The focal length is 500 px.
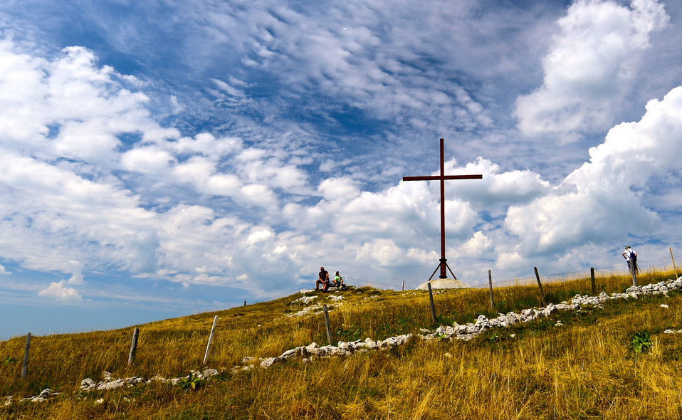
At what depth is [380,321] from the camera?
2297 centimetres

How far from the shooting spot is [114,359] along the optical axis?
19033 millimetres

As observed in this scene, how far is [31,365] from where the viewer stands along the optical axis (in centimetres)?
1864

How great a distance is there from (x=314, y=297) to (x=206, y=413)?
104 feet

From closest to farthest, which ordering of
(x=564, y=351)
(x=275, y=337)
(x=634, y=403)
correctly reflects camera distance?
(x=634, y=403) < (x=564, y=351) < (x=275, y=337)

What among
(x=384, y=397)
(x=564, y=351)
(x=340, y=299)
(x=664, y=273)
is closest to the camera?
(x=384, y=397)

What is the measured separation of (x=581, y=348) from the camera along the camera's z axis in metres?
12.8

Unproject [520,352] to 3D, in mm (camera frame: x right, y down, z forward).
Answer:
(4867, 3880, 12967)

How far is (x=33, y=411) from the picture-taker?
1282 centimetres

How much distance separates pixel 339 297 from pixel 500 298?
1883cm

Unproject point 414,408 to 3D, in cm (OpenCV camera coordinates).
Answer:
(143, 370, 920)

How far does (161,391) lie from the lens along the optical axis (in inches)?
532

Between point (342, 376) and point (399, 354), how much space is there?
120 inches

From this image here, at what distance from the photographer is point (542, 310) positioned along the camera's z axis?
64.7 feet

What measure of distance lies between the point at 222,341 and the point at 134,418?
1161cm

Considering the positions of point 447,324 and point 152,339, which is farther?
point 152,339

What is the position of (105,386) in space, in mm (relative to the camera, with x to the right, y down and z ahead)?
(-6372, 4970, 15056)

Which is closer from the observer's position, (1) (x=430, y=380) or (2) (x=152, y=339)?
(1) (x=430, y=380)

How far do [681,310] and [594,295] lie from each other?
5.27 meters

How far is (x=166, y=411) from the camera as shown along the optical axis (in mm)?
11529

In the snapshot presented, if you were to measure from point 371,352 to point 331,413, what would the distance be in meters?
5.90

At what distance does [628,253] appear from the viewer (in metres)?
27.7

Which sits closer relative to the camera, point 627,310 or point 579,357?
point 579,357
